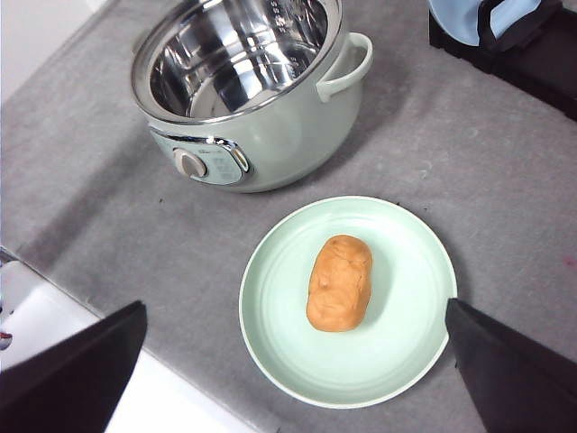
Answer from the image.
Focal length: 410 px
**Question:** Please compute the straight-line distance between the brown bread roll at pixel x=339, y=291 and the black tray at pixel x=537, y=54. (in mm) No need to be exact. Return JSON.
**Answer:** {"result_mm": 365}

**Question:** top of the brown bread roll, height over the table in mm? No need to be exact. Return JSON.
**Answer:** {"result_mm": 54}

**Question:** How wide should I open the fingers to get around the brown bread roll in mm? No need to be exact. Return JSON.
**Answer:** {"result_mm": 53}

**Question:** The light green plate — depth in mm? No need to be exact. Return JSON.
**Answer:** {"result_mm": 357}

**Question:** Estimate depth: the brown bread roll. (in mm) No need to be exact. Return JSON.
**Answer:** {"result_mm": 343}

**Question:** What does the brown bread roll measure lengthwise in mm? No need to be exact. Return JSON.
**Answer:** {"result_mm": 85}

